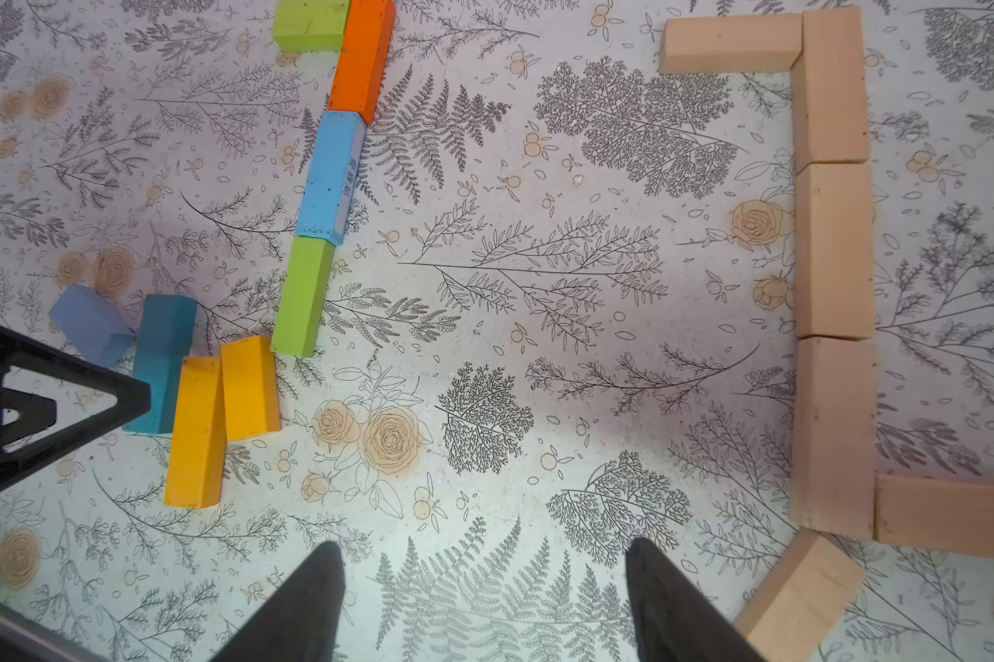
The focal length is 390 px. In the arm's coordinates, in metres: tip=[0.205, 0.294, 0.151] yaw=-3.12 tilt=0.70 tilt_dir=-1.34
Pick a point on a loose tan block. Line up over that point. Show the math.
Loose tan block: at (797, 599)
Spot straight below the gripper: (527, 489)
Gap right in the picture ≈ 0.129 m
Gap up in the picture ≈ -0.042 m
Picture right, in the arm's axes = (cos(yaw), sin(yaw)) = (cos(-3.12), sin(-3.12)) = (-1.000, -0.022)
Picture up, in the arm's axes = (-sin(yaw), cos(yaw)) = (0.022, -1.000)
Move = gap right × picture right + gap up × picture up = 0.129 × (-1.000, -0.022) + (-0.042) × (0.022, -1.000) = (-0.130, 0.039) m
Target = tip + move = (0.205, 0.294) + (-0.130, 0.039) = (0.075, 0.333) m
Length of the move = √((-0.130)² + 0.039²) = 0.136 m
Lined up before moving (within 0.02 m)? 0.136 ≥ 0.02, so no
